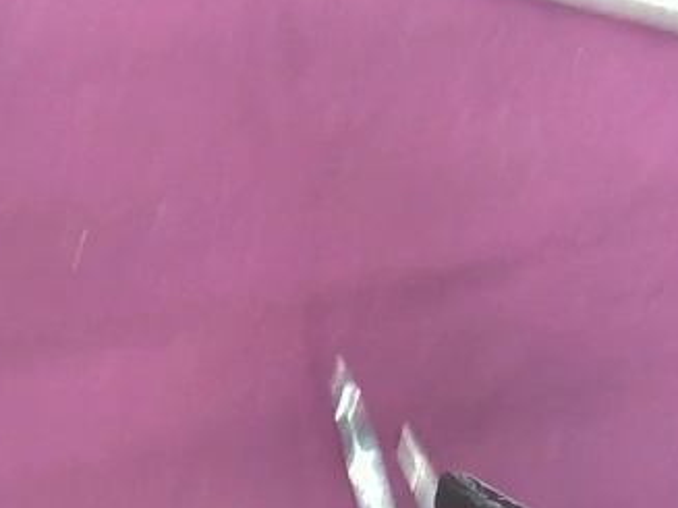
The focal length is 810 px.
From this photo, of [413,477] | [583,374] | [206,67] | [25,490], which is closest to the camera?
[25,490]

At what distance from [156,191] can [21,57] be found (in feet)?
0.233

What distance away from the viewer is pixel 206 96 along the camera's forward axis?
12.95 inches

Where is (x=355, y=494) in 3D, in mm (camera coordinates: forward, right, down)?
(342, 7, 103)

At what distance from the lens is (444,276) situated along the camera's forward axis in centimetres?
36.1

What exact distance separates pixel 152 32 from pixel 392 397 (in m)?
0.179

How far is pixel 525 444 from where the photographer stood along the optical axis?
1.217ft

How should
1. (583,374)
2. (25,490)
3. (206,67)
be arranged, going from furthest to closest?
(583,374)
(206,67)
(25,490)

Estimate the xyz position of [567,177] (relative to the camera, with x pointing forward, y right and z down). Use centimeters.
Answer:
(38.4, 10.1, -3.3)

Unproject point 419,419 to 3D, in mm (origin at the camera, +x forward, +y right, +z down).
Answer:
(354, 35, 73)

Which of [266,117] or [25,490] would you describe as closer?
[25,490]

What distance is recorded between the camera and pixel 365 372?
34.6 cm

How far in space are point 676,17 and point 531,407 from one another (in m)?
0.194

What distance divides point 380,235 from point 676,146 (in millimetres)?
155

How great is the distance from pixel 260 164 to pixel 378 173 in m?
0.052

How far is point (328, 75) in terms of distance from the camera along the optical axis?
1.140 ft

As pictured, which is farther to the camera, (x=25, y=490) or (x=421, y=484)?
(x=421, y=484)

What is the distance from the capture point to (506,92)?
1.234ft

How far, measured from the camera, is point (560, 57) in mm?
386

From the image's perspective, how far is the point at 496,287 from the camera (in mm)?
369

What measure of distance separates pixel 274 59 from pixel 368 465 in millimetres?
174

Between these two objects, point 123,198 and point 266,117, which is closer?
point 123,198

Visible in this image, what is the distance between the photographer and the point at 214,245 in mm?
327
